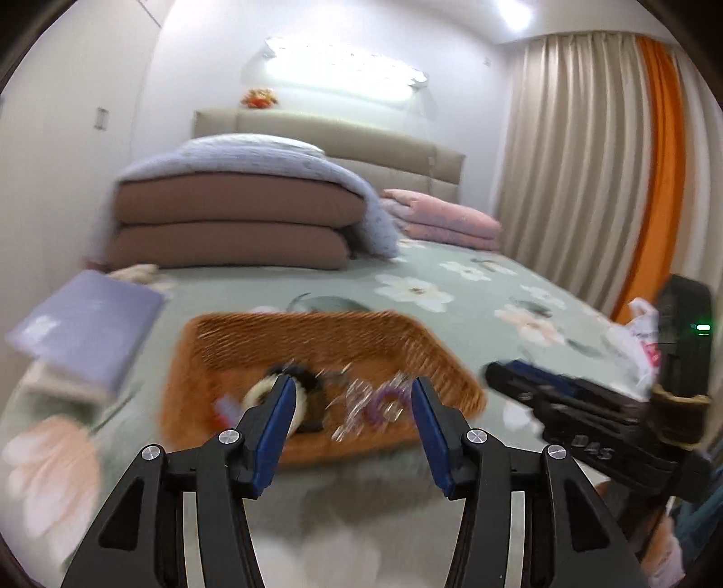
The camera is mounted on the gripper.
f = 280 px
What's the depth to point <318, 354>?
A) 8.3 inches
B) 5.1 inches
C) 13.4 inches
C
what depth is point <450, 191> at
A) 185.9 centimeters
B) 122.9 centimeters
A
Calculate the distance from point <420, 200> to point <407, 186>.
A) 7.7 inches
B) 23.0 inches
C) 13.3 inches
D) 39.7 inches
B
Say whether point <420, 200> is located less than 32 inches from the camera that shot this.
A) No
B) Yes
A
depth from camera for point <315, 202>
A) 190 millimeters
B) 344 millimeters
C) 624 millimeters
C
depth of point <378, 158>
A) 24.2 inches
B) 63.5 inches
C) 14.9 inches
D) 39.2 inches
B
